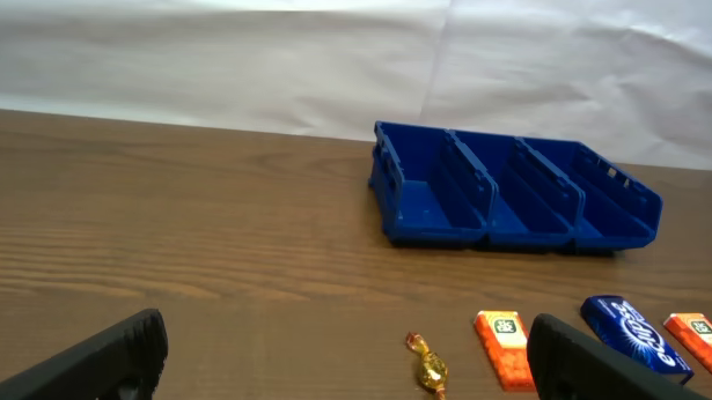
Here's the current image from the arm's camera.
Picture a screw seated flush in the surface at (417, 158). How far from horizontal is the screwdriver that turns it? roughly 4 degrees
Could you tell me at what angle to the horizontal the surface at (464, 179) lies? roughly 86 degrees
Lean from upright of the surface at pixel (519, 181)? roughly 4 degrees
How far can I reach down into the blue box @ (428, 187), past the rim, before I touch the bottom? roughly 3 inches
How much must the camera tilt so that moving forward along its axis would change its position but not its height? roughly 32 degrees
